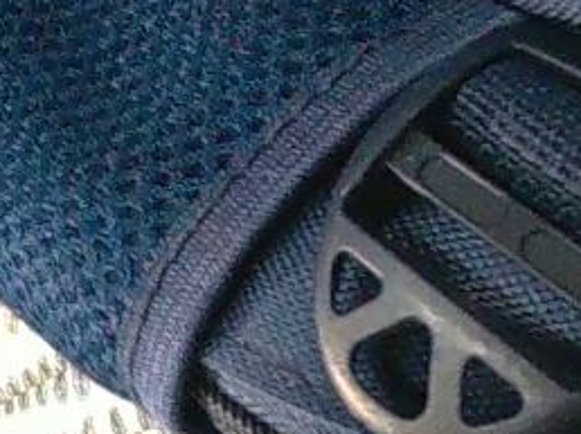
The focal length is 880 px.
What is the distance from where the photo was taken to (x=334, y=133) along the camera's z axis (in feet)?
0.27

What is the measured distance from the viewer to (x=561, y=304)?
69 millimetres

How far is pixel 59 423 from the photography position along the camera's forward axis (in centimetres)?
15.8

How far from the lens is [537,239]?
0.234 ft

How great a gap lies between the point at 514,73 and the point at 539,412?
3.0 centimetres

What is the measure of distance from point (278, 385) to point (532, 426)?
0.95 inches

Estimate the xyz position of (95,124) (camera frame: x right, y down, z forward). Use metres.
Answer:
(-0.020, -0.009, 0.097)

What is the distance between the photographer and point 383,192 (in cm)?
7.9

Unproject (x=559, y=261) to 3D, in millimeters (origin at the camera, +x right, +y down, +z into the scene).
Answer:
(22, 4, 70)

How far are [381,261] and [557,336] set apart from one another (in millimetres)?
16

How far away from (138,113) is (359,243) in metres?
0.03

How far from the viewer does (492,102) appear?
0.253 ft

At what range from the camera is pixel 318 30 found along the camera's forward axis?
0.296 ft

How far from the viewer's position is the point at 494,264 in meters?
0.07

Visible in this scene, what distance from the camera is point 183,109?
93mm

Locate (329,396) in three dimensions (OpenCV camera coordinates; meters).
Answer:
(0.003, 0.016, 0.075)

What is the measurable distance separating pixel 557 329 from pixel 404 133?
23 mm

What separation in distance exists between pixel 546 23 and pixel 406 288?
0.03 meters
